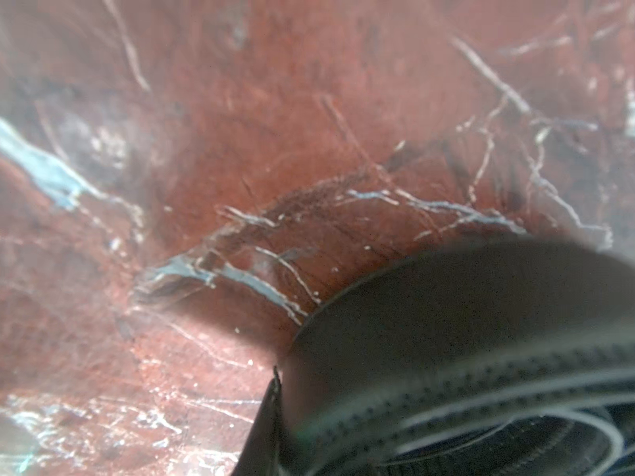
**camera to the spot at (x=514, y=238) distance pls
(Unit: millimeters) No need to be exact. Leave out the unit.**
83

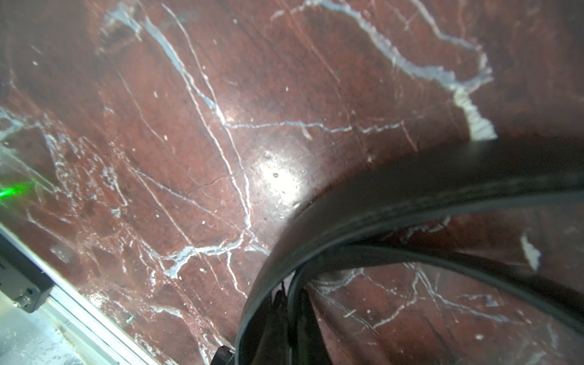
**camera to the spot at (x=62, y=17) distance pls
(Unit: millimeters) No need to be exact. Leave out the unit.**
89

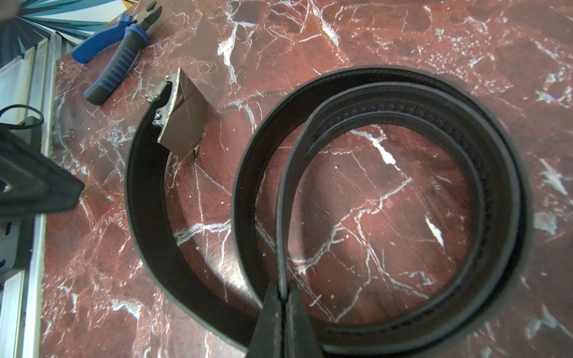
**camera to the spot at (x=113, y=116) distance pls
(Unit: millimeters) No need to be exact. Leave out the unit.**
239

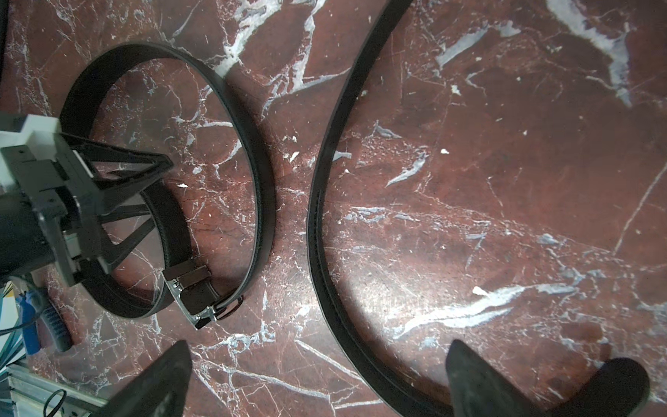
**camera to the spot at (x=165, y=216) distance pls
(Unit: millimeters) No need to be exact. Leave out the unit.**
266

